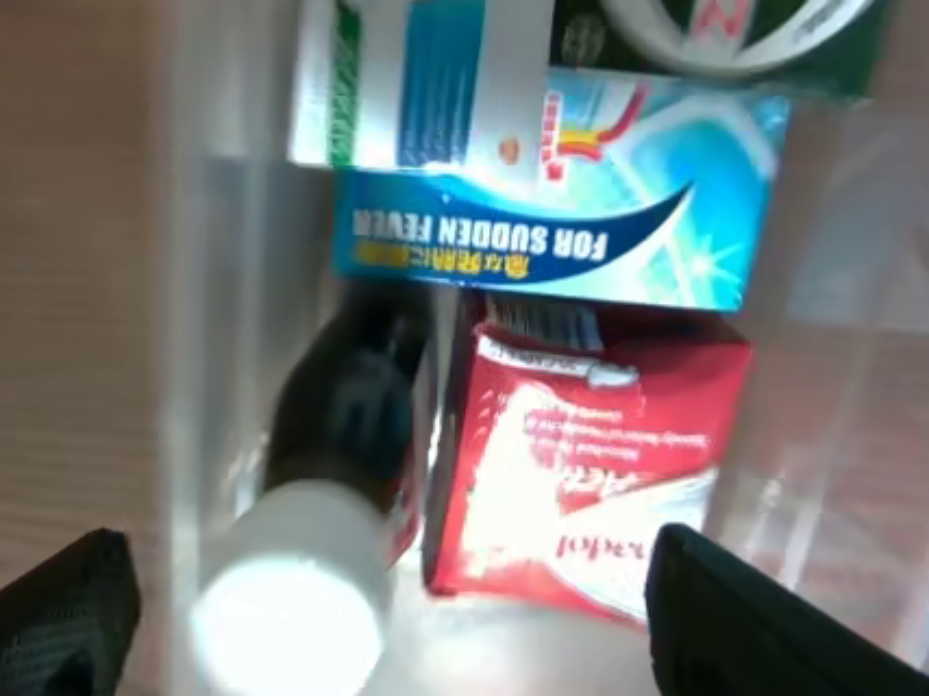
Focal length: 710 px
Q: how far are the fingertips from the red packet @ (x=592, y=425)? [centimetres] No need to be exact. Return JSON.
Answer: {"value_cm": 9}
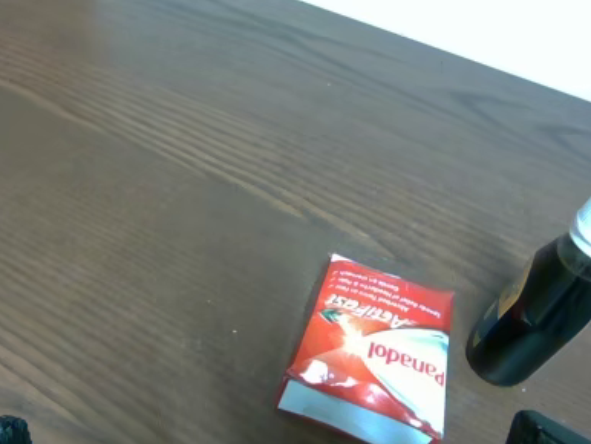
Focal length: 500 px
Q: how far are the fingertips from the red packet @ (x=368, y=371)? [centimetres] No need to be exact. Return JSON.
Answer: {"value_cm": 14}
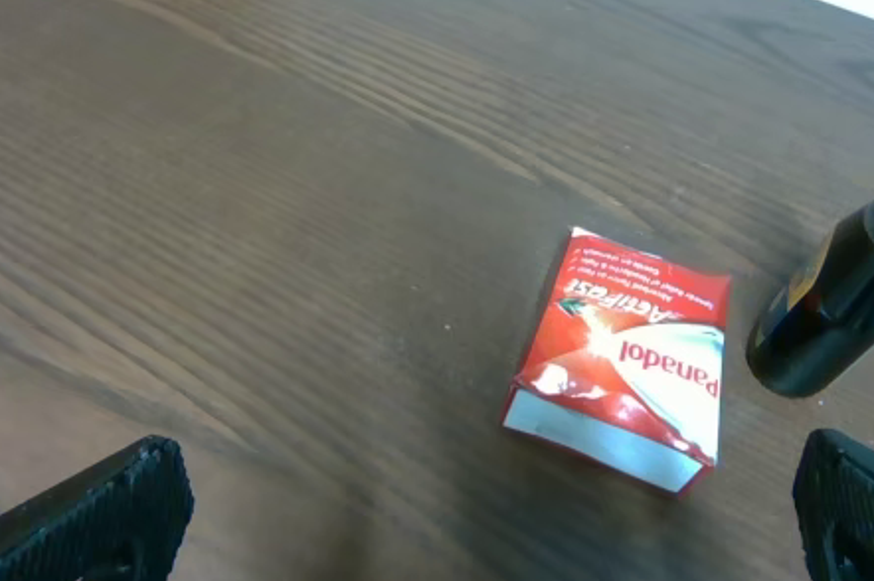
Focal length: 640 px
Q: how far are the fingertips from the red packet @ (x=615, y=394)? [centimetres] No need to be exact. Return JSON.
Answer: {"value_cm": 13}
